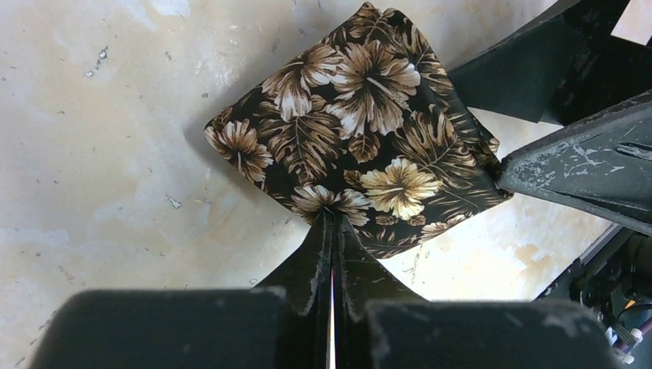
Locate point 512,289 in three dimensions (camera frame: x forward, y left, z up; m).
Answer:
(0.267, -0.131, -0.073)

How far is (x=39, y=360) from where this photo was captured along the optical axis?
0.033 metres

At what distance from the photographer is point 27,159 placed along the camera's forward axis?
0.375ft

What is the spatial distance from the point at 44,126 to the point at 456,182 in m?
0.130

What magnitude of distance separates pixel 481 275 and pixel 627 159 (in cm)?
14.3

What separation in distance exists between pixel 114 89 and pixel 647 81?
0.218 m

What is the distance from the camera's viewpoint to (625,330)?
377 millimetres

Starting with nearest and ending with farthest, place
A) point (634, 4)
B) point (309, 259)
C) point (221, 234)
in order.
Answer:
point (309, 259)
point (221, 234)
point (634, 4)

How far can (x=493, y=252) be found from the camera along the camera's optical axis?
0.817 feet

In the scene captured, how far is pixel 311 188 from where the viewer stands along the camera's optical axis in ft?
0.426

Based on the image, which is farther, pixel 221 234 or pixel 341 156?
pixel 221 234

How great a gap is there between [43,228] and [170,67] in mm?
65

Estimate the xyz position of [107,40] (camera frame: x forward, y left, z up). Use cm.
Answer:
(12.0, 6.9, 4.6)

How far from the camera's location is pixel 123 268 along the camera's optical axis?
133 millimetres

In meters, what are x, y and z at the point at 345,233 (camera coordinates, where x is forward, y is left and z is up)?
(0.128, -0.006, -0.016)

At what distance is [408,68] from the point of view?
0.118 meters

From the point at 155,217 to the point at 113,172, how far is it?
0.068ft

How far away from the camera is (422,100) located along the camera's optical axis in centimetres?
11.9

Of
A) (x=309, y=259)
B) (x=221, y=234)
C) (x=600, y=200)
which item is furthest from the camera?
(x=221, y=234)

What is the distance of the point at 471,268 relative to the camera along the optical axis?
238 millimetres

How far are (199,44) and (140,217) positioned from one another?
0.209 feet

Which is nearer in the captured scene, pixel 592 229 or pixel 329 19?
pixel 329 19
